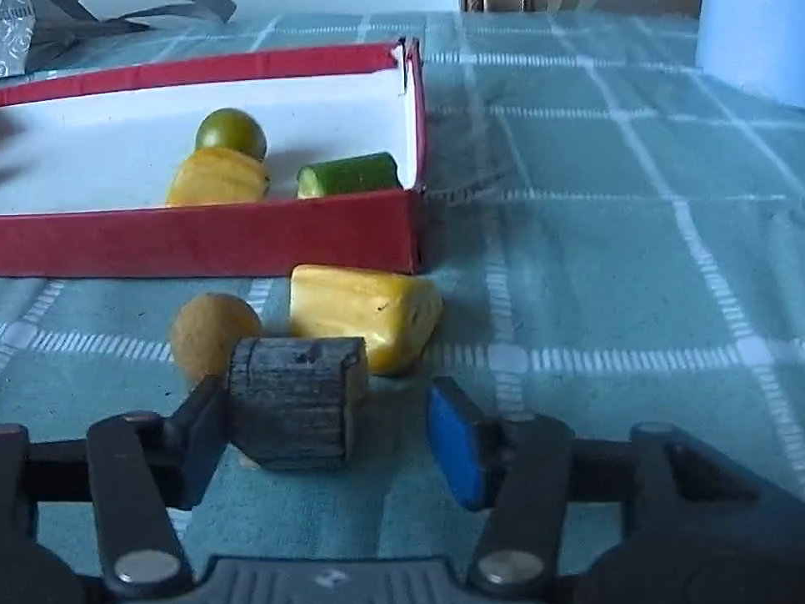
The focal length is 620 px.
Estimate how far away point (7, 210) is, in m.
0.306
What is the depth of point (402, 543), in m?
0.139
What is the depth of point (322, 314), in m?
0.192
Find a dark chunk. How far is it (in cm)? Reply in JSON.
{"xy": [298, 410], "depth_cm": 14.7}
